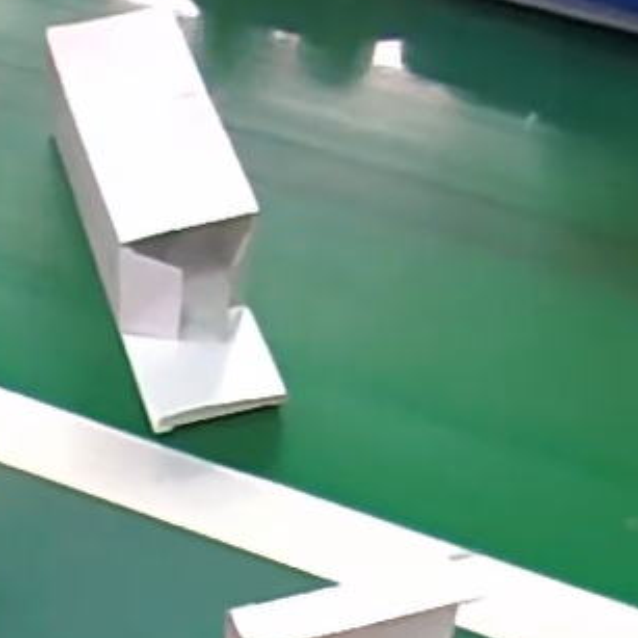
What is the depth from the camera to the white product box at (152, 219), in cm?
66.0
